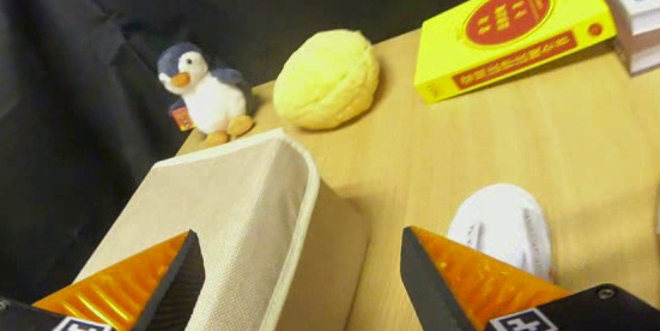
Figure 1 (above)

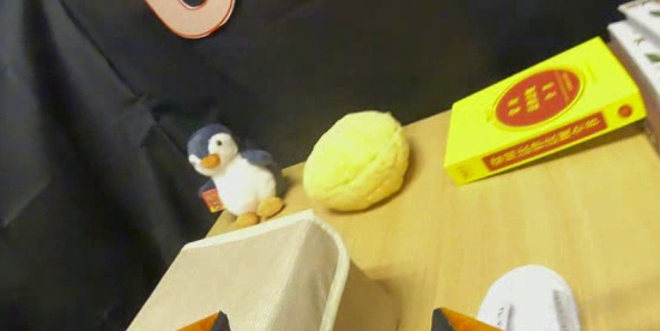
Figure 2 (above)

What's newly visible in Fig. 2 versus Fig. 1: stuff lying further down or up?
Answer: up
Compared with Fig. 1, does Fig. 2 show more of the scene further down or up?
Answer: up
